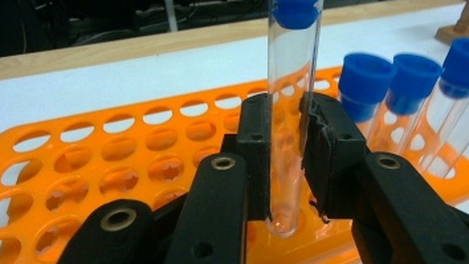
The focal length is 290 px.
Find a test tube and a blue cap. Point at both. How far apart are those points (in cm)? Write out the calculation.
Test tube: at (368, 72), depth ≈ 8.8 cm
Blue cap: at (417, 73), depth ≈ 9.6 cm
Gap in the image plane ≈ 1.9 cm
Depth gap = 9.6 - 8.8 = 0.8 cm
Straight-line distance = √(gap in the image plane² + depth gap²) = √(1.9² + 0.8²) = 2.1 cm
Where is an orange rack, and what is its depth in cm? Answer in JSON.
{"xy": [68, 163], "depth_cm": 15.6}
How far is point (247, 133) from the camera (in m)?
0.081
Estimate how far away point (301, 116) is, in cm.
7.7
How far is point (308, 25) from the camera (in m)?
0.065
